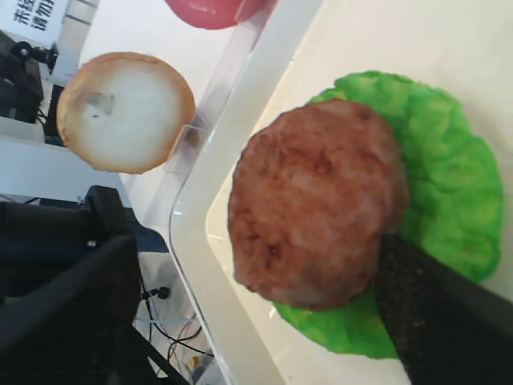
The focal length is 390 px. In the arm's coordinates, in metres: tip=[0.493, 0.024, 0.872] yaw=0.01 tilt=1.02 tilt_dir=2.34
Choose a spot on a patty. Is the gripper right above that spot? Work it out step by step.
Patty: at (317, 201)
Going straight down, the gripper lands at: (300, 263)
Offset right in the picture ≈ 0.007 m
Offset up in the picture ≈ 0.020 m
Picture right, in the arm's axes = (cos(yaw), sin(yaw)) = (cos(0.01), sin(0.01)) = (1.000, 0.010)
Picture up, in the arm's axes = (-sin(yaw), cos(yaw)) = (-0.010, 1.000)
Move = offset right × picture right + offset up × picture up = 0.007 × (1.000, 0.010) + 0.020 × (-0.010, 1.000) = (0.007, 0.020) m
Target = tip + move = (0.493, 0.024) + (0.007, 0.020) = (0.500, 0.044) m
Distance to move = √(0.007² + 0.020²) = 0.021 m
Lined up (within 0.02 m)? 0.021 ≥ 0.02, so no
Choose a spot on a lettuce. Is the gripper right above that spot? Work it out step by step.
Lettuce: at (445, 201)
Going straight down, the gripper lands at: (300, 263)
Offset right in the picture ≈ 0.035 m
Offset up in the picture ≈ 0.022 m
Picture right, in the arm's axes = (cos(yaw), sin(yaw)) = (cos(0.01), sin(0.01)) = (1.000, 0.010)
Picture up, in the arm's axes = (-sin(yaw), cos(yaw)) = (-0.010, 1.000)
Move = offset right × picture right + offset up × picture up = 0.035 × (1.000, 0.010) + 0.022 × (-0.010, 1.000) = (0.035, 0.022) m
Target = tip + move = (0.493, 0.024) + (0.035, 0.022) = (0.528, 0.046) m
Distance to move = √(0.035² + 0.022²) = 0.041 m
Lined up (within 0.02 m)? 0.041 ≥ 0.02, so no
